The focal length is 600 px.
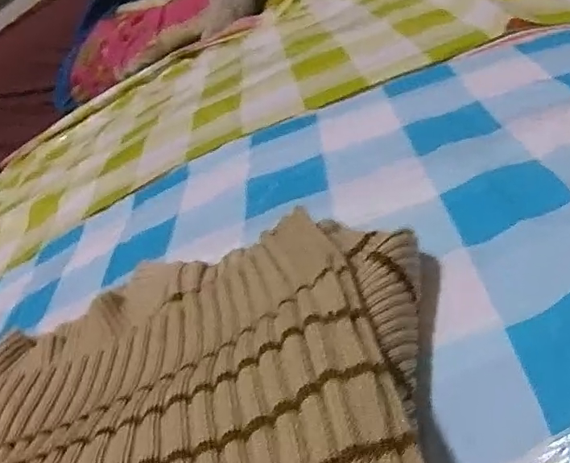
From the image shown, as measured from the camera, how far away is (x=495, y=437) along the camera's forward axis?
160mm

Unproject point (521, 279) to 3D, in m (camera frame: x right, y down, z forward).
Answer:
(0.089, 0.016, 0.216)

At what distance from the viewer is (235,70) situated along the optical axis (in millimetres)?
735

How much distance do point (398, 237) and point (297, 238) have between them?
0.050 m

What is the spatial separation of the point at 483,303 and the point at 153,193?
0.339m

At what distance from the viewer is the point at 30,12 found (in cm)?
193.0

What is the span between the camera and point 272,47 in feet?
2.480

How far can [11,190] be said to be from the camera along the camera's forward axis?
876mm

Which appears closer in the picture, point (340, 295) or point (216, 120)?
point (340, 295)

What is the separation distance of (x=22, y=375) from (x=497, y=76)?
0.365m

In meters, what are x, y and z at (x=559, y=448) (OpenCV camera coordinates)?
(0.076, 0.058, 0.146)

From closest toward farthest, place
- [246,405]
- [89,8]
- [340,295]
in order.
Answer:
[246,405] < [340,295] < [89,8]

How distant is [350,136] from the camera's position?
41.3cm

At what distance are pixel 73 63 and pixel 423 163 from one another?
1.734 m

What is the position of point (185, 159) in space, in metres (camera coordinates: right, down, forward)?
(-0.087, -0.065, 0.523)

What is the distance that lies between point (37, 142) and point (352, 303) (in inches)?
43.93

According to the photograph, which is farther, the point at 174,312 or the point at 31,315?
the point at 31,315

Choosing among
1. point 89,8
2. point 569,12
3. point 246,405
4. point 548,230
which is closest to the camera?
point 246,405

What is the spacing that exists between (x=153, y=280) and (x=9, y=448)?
12.7 cm

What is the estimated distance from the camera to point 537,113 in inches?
13.17

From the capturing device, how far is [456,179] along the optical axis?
1.001ft

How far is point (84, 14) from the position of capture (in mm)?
1777

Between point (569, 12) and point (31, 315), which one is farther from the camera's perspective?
point (569, 12)
